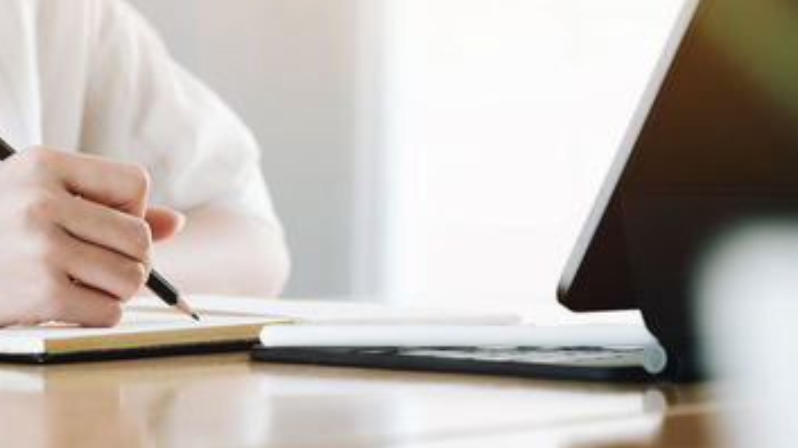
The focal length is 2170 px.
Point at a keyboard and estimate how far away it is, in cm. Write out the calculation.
Location: (482, 360)
Edge pixels: (252, 351), (663, 365)
Size in pixels = √((663 - 252)² + (365 - 351)²) = 411 px
Actual size ≈ 17.4 cm
Distance from the camera = focal length × actual size / size in pixels = 2170 × 17.4 / 411 = 91.9 cm
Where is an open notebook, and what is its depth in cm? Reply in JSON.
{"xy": [120, 338], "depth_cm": 98.4}
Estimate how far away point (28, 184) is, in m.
1.060
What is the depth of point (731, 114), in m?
0.901
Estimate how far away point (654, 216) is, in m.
0.894
